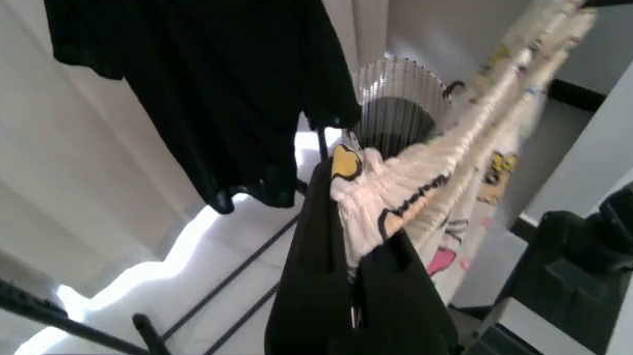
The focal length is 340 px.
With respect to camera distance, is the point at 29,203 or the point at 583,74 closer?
the point at 29,203

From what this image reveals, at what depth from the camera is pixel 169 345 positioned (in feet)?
3.315

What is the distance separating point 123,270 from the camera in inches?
44.71

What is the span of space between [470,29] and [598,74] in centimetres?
50.7

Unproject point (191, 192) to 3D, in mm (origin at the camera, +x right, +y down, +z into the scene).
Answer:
(-441, 54, 1189)

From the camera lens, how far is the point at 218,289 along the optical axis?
3.598 feet

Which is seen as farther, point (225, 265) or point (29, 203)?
point (225, 265)

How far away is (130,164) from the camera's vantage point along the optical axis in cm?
97.5

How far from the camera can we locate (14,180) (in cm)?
79.1

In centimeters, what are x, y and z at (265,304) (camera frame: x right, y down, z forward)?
(-15.9, 40.0, 105.8)

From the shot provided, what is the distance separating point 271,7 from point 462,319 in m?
0.733

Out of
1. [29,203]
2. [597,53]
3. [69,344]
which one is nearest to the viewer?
[29,203]

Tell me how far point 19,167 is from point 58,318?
40.8cm

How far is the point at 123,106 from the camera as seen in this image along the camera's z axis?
885 millimetres

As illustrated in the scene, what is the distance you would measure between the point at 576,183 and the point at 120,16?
1072 mm

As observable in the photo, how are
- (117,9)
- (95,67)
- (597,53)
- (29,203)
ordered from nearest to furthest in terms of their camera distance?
(117,9)
(95,67)
(29,203)
(597,53)

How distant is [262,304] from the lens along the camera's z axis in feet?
3.468

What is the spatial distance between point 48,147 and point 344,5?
108.1cm

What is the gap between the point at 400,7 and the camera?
5.103 feet

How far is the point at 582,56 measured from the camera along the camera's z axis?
1307 millimetres

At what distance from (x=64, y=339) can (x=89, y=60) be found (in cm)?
91.0

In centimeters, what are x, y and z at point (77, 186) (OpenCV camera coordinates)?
(-64.3, 2.4, 89.0)

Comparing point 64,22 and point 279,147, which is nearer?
point 64,22
